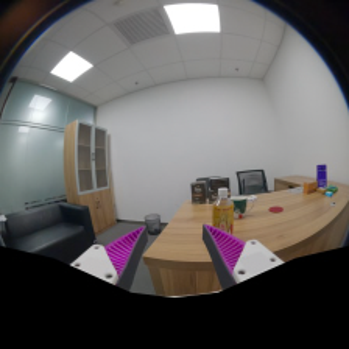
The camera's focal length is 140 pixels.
* **depth reading for the bottle @ (223, 211) (meters):** 0.4
* **the small cup @ (153, 223) distance to camera (meters):** 1.9
* **closer to camera (pixel (206, 259) vs the bench @ (273, 226)):** pixel (206, 259)
* **pixel (207, 256) z distance from camera (meters):** 0.3
